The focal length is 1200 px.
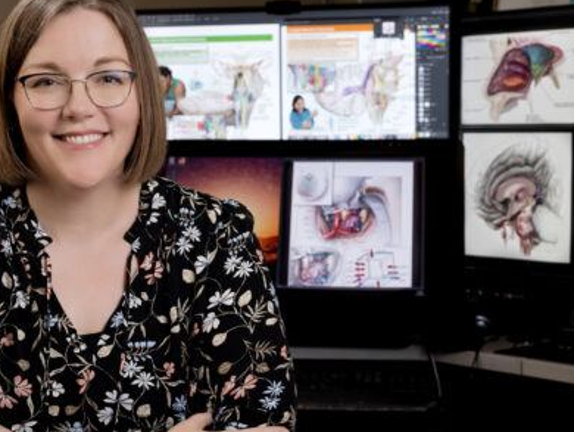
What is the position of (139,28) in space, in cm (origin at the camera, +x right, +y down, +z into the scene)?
(-20, -25, 163)

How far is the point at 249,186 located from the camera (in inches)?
94.1

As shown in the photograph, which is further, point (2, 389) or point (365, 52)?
point (365, 52)

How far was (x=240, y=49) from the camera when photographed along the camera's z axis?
2.54 m

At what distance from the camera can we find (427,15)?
2456 millimetres

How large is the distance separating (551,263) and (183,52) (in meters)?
0.88

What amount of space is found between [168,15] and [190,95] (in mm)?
175

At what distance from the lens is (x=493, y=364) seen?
2.23 metres

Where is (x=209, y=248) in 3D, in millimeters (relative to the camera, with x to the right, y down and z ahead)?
(-105, 44, 1639)

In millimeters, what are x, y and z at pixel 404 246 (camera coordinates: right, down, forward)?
(224, 59, 2318)

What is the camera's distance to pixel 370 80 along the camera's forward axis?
249 centimetres

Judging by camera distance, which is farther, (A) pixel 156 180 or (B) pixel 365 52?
(B) pixel 365 52

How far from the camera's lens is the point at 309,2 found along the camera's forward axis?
341cm

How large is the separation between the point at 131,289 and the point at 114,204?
128 mm

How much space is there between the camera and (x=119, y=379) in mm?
1528

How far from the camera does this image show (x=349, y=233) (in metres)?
2.33

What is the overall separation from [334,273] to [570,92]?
597 mm

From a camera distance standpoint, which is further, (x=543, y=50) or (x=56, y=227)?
(x=543, y=50)

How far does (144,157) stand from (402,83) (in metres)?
0.96

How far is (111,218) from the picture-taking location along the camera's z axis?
1.61 m

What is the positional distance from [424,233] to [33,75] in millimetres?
990
